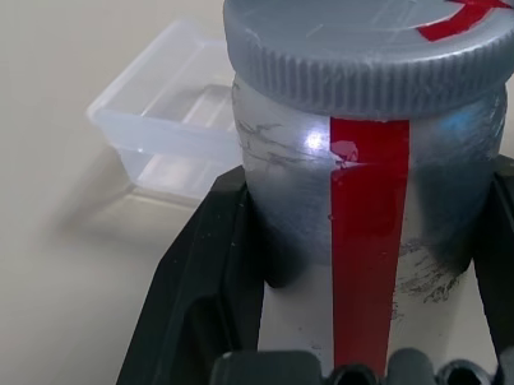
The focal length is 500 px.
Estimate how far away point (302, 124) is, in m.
0.076
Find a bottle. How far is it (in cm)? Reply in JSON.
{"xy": [371, 188], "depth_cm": 7.9}
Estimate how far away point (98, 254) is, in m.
0.208
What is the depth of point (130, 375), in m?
0.066
